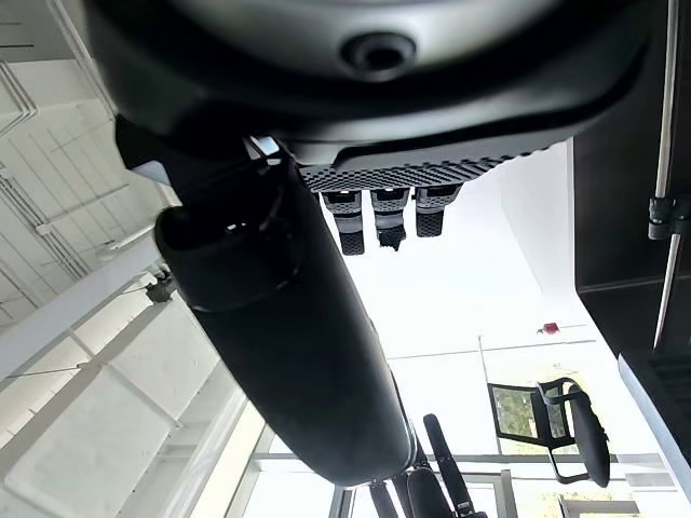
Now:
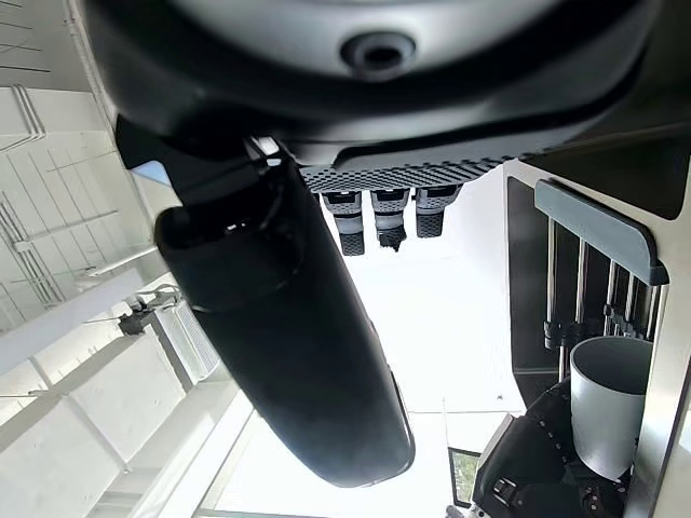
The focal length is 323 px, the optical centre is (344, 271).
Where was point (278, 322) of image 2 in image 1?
on the gripper
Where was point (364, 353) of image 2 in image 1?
on the gripper
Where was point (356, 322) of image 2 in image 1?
on the gripper
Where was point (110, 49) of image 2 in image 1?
on the gripper
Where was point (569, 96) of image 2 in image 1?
on the gripper
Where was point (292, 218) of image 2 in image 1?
on the gripper
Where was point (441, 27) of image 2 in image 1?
on the gripper
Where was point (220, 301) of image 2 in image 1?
on the gripper
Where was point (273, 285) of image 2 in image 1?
on the gripper
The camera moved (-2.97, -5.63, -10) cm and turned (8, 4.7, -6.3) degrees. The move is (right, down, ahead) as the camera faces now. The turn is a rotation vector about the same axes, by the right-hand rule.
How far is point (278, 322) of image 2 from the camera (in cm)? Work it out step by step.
In image 1: it moves with the camera, so can't triangulate
Estimated depth ≈ 6.7 cm
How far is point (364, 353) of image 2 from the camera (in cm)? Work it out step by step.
In image 1: it moves with the camera, so can't triangulate
Estimated depth ≈ 7.7 cm
